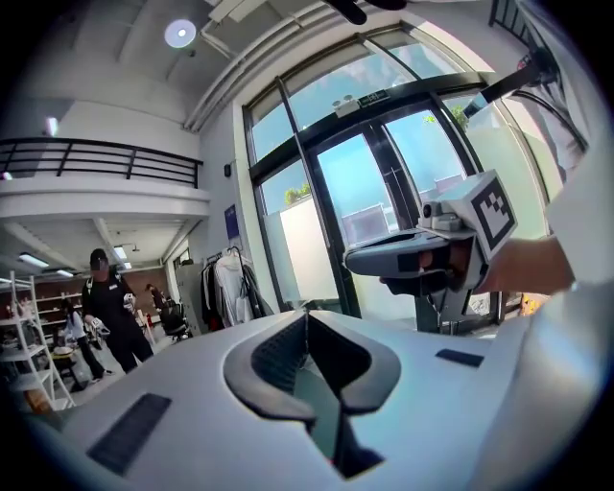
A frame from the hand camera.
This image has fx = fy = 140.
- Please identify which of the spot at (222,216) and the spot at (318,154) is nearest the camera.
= spot at (318,154)
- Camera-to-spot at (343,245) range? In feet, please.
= 5
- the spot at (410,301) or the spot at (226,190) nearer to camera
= spot at (410,301)
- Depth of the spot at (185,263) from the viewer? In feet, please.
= 8
